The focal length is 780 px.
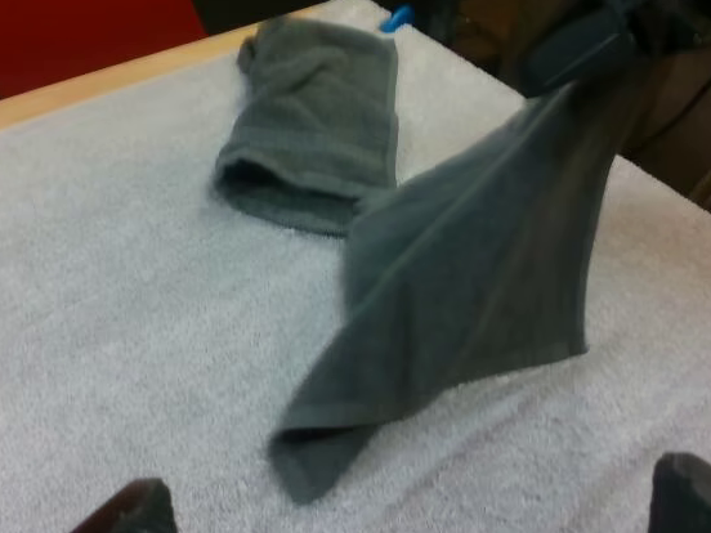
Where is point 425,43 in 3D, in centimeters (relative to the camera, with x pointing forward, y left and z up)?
(81.1, -7.2, 22.8)

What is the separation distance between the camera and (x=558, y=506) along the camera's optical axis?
438 mm

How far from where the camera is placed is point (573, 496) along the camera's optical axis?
44.3cm

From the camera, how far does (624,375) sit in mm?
515

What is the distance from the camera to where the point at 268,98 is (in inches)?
25.73

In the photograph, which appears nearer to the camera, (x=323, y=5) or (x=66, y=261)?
(x=66, y=261)

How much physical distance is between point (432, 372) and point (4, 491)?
9.62 inches

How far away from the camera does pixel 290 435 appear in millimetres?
454

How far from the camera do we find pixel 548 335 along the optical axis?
1.638ft

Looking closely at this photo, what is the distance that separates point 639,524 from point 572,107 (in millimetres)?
232

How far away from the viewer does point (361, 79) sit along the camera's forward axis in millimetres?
720

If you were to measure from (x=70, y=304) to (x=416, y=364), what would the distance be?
0.736 ft

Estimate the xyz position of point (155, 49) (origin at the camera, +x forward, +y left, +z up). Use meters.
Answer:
(1.040, 0.259, 0.281)

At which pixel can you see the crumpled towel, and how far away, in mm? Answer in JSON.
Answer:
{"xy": [313, 120], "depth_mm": 652}

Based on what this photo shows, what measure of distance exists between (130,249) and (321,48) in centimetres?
28.7

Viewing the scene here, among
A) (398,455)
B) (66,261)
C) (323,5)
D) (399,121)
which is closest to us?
(398,455)

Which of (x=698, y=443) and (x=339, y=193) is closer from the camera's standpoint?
(x=698, y=443)

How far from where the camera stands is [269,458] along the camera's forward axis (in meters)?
0.44
